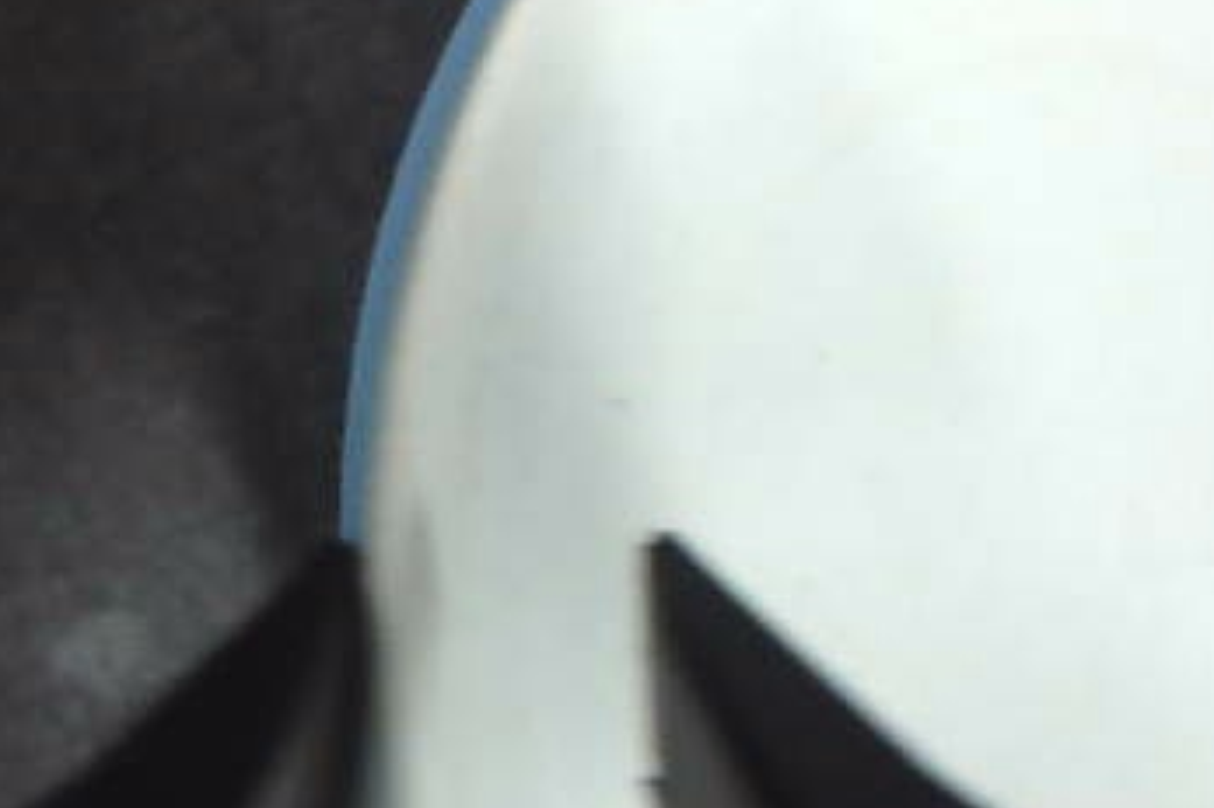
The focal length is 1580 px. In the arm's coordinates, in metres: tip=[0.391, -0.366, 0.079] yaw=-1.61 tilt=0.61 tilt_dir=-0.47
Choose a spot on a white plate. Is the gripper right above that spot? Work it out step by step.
White plate: pixel (1009, 243)
Going straight down, the gripper lands at: (446, 575)
Offset right in the image ≈ 0.071 m
Offset up in the image ≈ 0.036 m
Image right, in the arm's axes = (cos(yaw), sin(yaw)) = (cos(-1.61), sin(-1.61)) = (-0.039, -0.999)
Image up, in the arm's axes = (-sin(yaw), cos(yaw)) = (0.999, -0.039)
Move = offset right × image right + offset up × image up = 0.071 × (-0.039, -0.999) + 0.036 × (0.999, -0.039) = (0.033, -0.072) m
Target = tip + move = (0.391, -0.366) + (0.033, -0.072) = (0.424, -0.438) m
Length of the move = √(0.033² + (-0.072)²) = 0.079 m
Lined up (within 0.02 m)? 0.079 ≥ 0.02, so no
